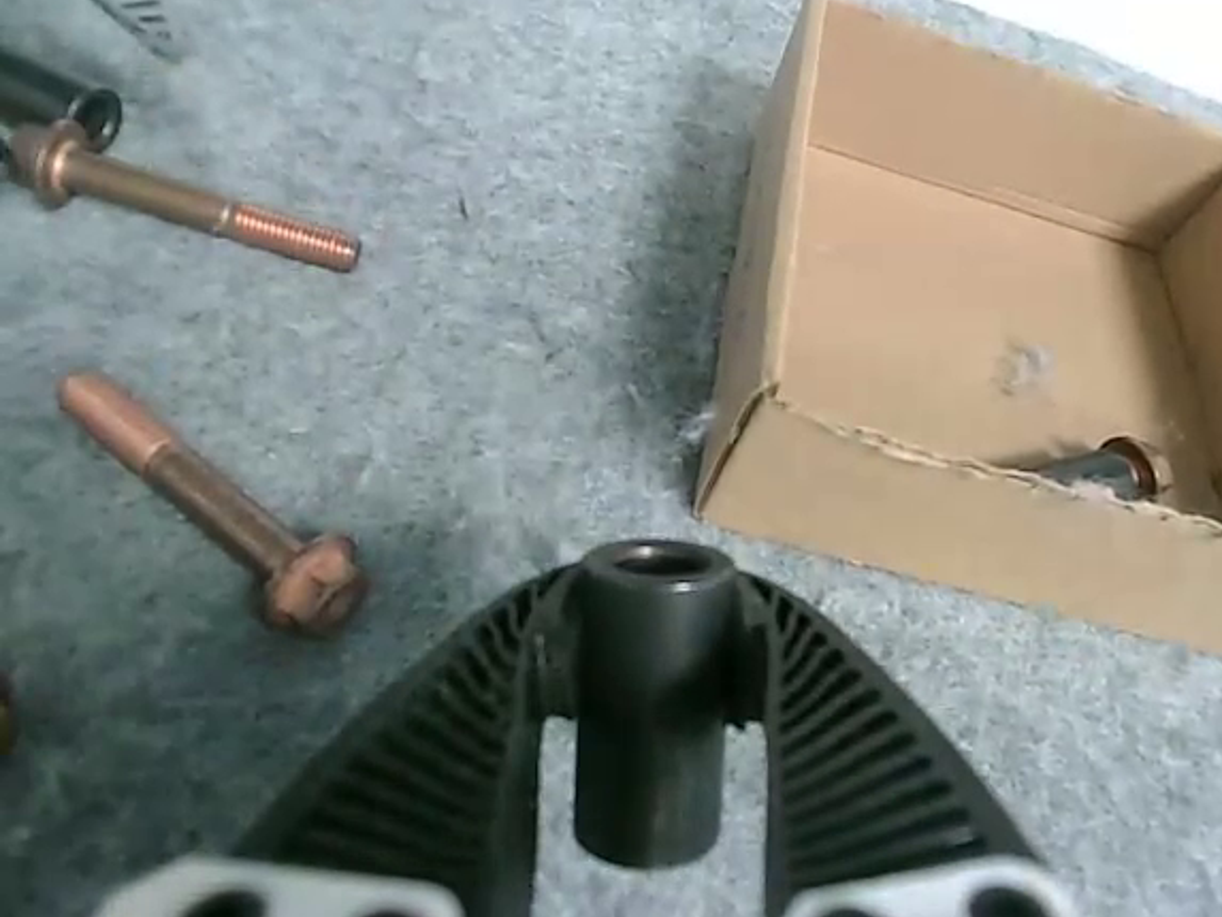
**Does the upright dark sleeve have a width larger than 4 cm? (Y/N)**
N.

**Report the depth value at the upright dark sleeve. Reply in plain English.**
The estimated depth of the upright dark sleeve from the camera is 10.6 cm.

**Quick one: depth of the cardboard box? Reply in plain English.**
The camera is separated from the cardboard box by 21.2 cm.

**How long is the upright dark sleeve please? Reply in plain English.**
Along its longest axis, the upright dark sleeve measures 3.7 cm.

